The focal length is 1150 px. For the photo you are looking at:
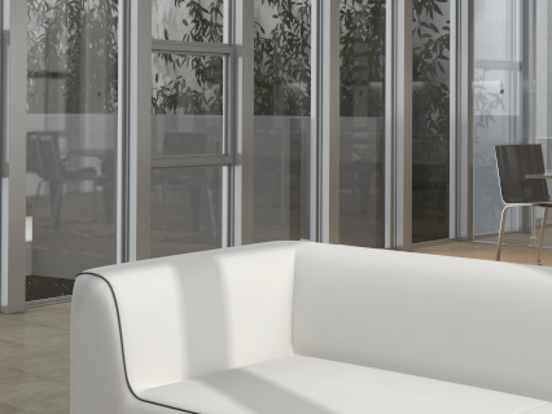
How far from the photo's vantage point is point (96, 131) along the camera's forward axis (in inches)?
288

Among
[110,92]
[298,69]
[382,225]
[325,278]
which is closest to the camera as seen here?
[325,278]

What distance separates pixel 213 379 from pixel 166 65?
4.47m

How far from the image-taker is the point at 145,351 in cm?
347

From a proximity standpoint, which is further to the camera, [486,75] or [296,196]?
[486,75]

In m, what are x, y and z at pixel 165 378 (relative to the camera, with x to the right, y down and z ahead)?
(-0.32, 0.50, 3.51)

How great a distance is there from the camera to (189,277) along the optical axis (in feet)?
12.0

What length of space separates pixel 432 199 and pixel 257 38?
2480mm

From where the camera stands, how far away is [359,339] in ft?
12.1

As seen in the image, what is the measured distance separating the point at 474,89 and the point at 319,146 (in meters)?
1.94

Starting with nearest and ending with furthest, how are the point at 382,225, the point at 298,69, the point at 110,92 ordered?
the point at 110,92 → the point at 298,69 → the point at 382,225

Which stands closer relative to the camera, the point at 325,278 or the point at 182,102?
the point at 325,278

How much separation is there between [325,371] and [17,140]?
3741 mm

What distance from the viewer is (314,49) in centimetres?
869

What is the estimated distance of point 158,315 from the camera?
352cm

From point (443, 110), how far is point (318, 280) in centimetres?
632

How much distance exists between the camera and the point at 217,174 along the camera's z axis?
807cm

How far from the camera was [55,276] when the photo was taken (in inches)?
283

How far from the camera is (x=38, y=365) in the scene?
551 centimetres

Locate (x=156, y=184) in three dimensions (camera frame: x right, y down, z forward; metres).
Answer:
(-0.78, -0.16, 7.69)

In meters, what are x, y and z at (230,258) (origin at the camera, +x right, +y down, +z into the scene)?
(-0.15, 0.16, 3.81)

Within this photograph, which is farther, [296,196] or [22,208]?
[296,196]

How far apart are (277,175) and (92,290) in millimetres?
5068
